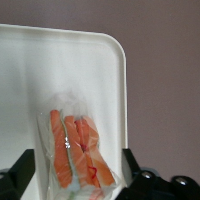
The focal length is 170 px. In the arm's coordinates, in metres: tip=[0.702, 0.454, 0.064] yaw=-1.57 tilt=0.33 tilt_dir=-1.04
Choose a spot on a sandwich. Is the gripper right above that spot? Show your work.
Sandwich: pixel (77, 158)
Spot straight below the gripper: (76, 148)
Error right in the image ≈ -0.001 m
Error up in the image ≈ -0.009 m
Image right, in the arm's axes = (cos(yaw), sin(yaw)) = (cos(-1.57), sin(-1.57)) = (0.001, -1.000)
Image up, in the arm's axes = (-sin(yaw), cos(yaw)) = (1.000, 0.001)
Move = error right × image right + error up × image up = -0.001 × (0.001, -1.000) + (-0.009) × (1.000, 0.001) = (-0.009, 0.001) m
Target = tip + move = (0.702, 0.454) + (-0.009, 0.001) = (0.693, 0.455) m
Length of the move = √((-0.009)² + 0.001²) = 0.009 m
Lined up (within 0.02 m)? 0.009 < 0.02, so yes
